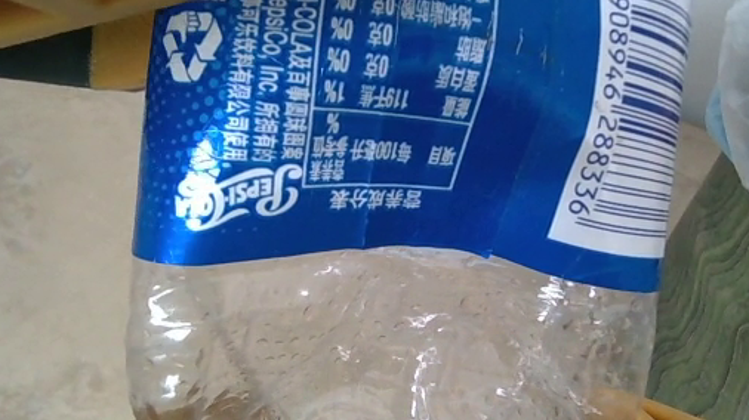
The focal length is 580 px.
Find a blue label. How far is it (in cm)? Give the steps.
Position in the image: (469, 93)
Edges: (150, 77), (678, 107)
Size in pixels = sqrt((678 - 150)**2 + (107 - 77)**2) = 529 px
Physical size ~ 6.3 cm
Distance from the camera = focal length * physical size / size in pixels = 580 * 6.3 / 529 = 6.9 cm
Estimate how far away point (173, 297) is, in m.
0.061
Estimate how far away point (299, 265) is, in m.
0.066
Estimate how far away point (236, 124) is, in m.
0.061
